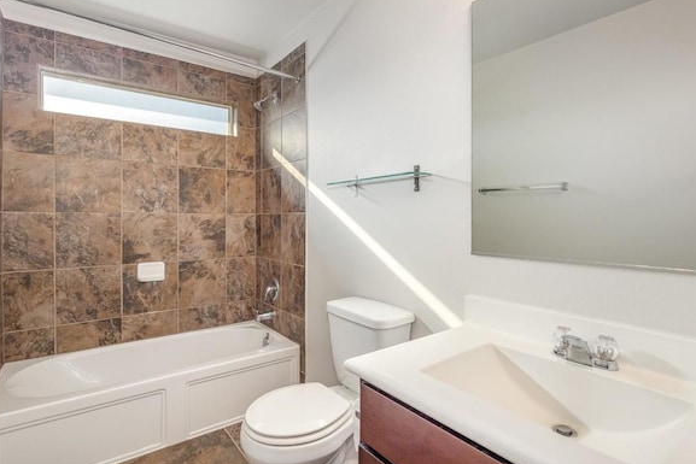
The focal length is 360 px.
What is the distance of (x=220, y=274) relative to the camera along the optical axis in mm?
2912

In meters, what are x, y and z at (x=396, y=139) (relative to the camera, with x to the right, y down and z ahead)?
(0.22, -0.43, 1.66)

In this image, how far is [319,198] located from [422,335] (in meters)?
1.08

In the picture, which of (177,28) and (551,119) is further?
(177,28)

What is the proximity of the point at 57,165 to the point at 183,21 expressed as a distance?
1219 mm

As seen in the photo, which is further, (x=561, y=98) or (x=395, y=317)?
(x=395, y=317)

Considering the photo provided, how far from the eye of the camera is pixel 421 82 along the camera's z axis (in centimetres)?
153

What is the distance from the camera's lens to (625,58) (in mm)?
974

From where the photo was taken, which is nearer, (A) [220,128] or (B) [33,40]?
(B) [33,40]

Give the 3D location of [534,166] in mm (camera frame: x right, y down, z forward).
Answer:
(620, -217, 1179)

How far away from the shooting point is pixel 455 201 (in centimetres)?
139

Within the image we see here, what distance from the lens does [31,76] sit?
2.21 meters

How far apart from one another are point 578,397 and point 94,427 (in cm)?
219

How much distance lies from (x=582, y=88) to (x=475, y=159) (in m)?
0.38

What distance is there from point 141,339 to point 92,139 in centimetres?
140

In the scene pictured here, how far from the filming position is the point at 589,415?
91 centimetres

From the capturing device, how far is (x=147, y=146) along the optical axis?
258 centimetres

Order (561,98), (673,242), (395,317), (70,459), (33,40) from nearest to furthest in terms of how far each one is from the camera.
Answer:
1. (673,242)
2. (561,98)
3. (395,317)
4. (70,459)
5. (33,40)

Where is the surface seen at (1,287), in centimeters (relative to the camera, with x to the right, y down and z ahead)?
(-202, 32, 217)

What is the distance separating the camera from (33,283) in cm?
226

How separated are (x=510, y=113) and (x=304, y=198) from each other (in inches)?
56.7

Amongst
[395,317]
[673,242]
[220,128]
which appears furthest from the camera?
[220,128]

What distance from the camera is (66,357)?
2.33 metres
